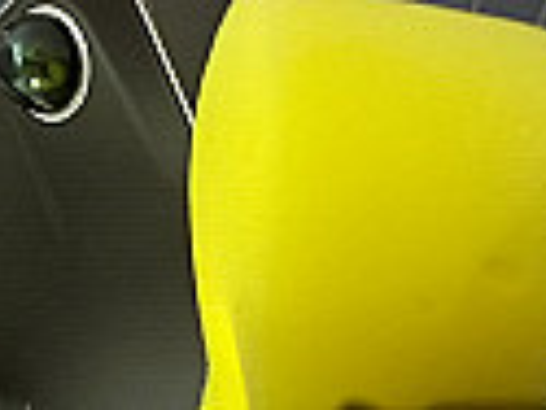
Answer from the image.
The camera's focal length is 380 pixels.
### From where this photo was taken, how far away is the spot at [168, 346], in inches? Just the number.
6.8

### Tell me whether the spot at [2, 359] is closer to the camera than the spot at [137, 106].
no

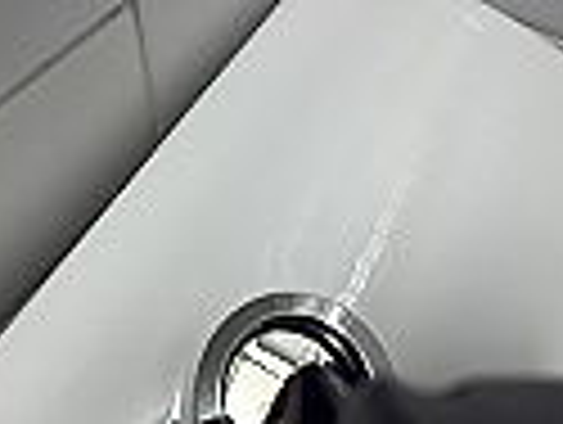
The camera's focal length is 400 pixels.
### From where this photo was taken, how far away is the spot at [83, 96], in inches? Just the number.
5.8

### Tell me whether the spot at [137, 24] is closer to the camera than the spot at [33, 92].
no

